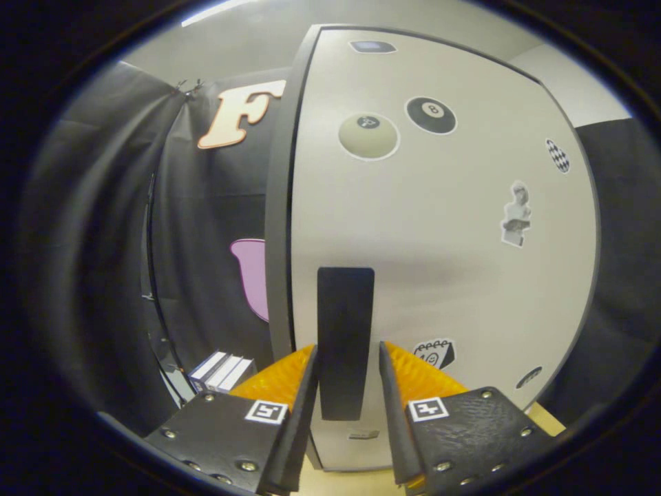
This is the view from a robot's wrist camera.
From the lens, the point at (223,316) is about 610mm away.
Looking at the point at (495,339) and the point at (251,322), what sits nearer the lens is the point at (495,339).
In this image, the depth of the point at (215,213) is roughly 582mm.
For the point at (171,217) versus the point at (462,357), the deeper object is the point at (171,217).
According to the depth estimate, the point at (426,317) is 119mm from the camera.
